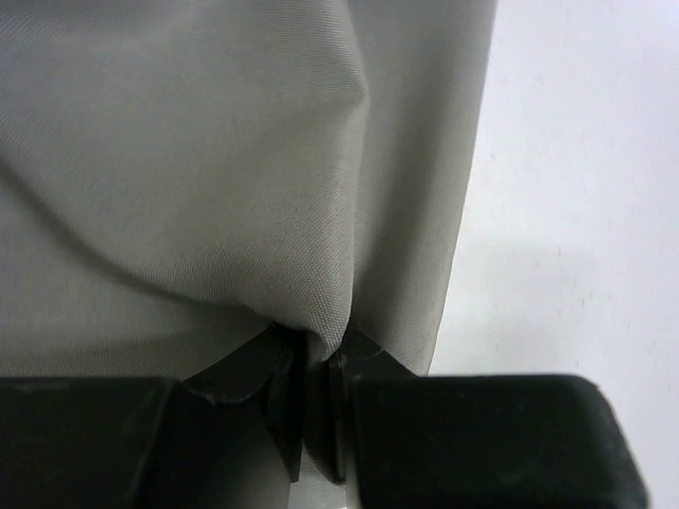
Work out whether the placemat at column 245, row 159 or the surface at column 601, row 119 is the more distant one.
surface at column 601, row 119

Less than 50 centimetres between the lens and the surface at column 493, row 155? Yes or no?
yes

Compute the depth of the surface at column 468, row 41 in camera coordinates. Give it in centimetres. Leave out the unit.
20.4

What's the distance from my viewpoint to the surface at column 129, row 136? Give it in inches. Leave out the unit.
5.1

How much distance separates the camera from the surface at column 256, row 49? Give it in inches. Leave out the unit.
5.8

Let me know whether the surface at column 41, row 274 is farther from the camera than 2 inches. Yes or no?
yes

